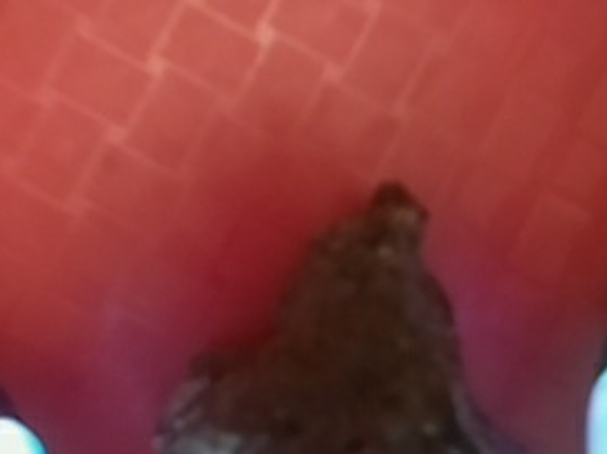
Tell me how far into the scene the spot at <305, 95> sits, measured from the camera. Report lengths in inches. 3.0 inches
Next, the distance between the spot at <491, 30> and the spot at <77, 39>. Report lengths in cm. 4.3 centimetres
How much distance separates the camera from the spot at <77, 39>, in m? 0.074 metres
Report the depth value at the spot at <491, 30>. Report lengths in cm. 7.6 centimetres
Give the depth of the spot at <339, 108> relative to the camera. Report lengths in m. 0.076 metres
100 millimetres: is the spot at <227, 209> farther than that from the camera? no
